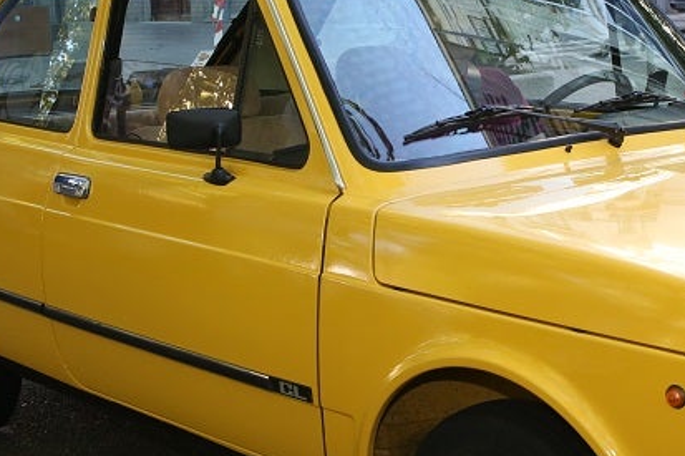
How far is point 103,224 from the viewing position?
3982 mm

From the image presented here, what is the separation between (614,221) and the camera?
9.78 feet

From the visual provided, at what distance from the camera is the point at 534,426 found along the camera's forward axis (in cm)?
286

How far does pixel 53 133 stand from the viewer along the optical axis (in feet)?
14.4

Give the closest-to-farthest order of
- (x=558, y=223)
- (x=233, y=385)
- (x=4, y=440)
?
(x=558, y=223)
(x=233, y=385)
(x=4, y=440)

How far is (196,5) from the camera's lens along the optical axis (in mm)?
4012

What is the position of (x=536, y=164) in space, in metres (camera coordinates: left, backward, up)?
(-0.49, -3.49, 0.16)

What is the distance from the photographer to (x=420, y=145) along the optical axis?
11.2 ft

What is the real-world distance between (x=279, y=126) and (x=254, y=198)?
20 centimetres

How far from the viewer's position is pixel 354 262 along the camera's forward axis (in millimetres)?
3212

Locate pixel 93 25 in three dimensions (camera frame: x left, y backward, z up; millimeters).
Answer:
(748, -4281, 614)

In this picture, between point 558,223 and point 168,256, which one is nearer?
point 558,223

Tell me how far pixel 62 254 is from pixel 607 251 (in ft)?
6.45

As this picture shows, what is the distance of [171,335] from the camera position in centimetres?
379

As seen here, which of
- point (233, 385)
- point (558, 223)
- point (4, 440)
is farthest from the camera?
point (4, 440)

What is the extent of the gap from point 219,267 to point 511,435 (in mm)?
1025

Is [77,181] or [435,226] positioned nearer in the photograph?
[435,226]

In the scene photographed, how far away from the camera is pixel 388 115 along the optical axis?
346 cm

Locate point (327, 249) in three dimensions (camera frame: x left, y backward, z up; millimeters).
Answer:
(33, -3285, -50)

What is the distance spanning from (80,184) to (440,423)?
1494 mm

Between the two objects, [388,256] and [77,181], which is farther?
[77,181]

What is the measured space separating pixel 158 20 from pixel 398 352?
4.98ft

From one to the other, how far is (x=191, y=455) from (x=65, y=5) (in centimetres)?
148
